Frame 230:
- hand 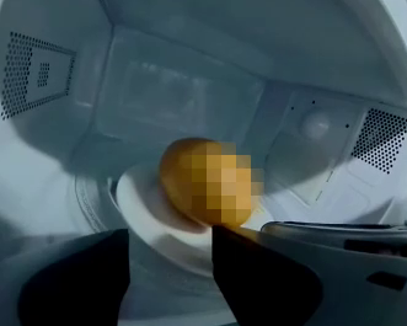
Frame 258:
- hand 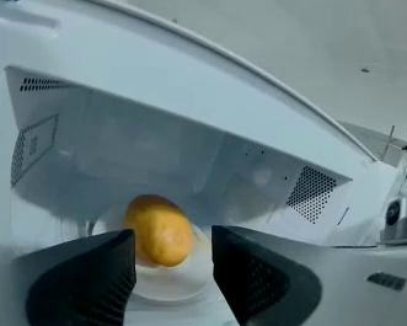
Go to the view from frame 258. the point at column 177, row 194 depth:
38.7 centimeters
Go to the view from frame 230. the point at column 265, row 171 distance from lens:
30.4 centimeters
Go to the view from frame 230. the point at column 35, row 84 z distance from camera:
9.9 centimeters
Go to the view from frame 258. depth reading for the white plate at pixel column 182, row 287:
18.5 centimeters
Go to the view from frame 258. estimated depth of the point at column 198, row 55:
6.8 centimeters
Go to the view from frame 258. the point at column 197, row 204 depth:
38.1 centimeters
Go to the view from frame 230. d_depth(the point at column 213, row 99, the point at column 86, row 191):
16.8 centimeters
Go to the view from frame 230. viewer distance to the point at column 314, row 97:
23.6 centimeters
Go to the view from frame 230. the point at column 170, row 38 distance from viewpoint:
23.1 centimeters
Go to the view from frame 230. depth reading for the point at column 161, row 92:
28.3 centimeters
